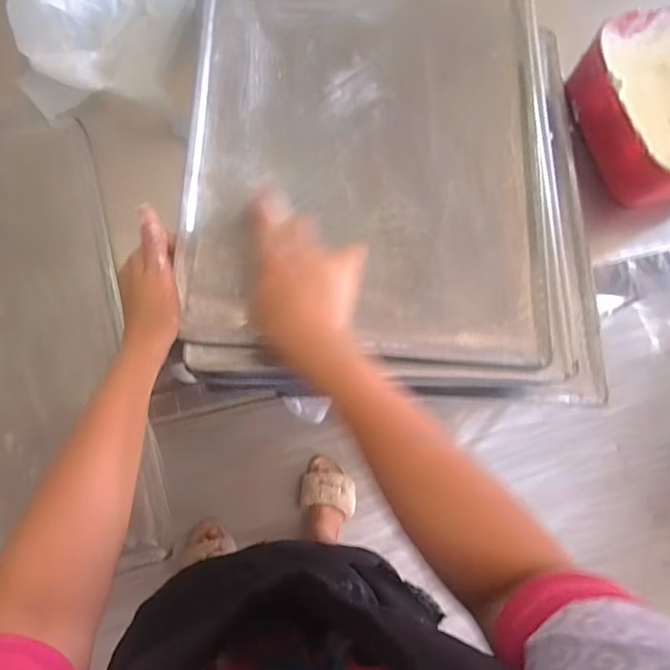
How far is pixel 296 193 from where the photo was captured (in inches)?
19.46

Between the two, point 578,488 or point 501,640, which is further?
point 578,488

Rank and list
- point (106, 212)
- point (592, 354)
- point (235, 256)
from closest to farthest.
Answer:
point (235, 256), point (106, 212), point (592, 354)

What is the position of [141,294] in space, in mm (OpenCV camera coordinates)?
(-155, -33, 407)

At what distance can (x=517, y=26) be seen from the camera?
0.587 meters

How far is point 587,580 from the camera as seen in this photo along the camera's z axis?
282mm

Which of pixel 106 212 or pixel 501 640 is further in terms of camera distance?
pixel 106 212

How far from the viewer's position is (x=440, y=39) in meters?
0.566

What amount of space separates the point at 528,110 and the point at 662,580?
132.1cm

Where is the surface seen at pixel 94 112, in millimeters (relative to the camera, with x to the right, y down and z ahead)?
(-258, -239, 545)

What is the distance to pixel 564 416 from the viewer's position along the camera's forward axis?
1461 millimetres

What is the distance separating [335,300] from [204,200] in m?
0.160

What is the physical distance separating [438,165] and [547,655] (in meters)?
0.414

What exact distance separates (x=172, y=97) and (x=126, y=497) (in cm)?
41.5

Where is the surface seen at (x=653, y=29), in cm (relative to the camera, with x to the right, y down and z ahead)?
(34.1, -33.3, 65.7)

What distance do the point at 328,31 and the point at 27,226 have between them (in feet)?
1.185

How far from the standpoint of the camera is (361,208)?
1.654ft

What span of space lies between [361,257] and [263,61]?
246 millimetres

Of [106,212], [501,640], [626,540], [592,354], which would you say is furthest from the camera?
[626,540]

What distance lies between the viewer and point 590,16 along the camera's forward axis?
0.724 metres

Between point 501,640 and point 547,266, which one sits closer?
point 501,640

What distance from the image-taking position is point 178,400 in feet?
3.872

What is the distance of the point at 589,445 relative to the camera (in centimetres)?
148.1
